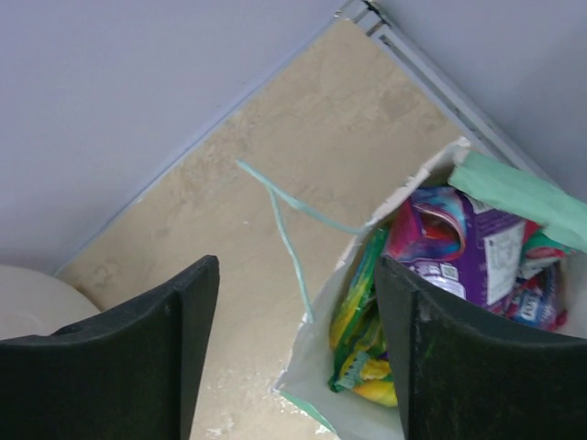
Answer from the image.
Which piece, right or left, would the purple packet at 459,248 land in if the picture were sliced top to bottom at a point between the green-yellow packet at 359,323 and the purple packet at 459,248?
Right.
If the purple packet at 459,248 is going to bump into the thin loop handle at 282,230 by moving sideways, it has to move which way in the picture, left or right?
Left.
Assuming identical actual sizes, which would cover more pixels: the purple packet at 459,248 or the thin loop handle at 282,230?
The purple packet.
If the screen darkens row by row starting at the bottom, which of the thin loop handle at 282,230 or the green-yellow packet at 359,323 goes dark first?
The green-yellow packet.
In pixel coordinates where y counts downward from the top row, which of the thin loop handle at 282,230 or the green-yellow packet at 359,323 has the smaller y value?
The thin loop handle.
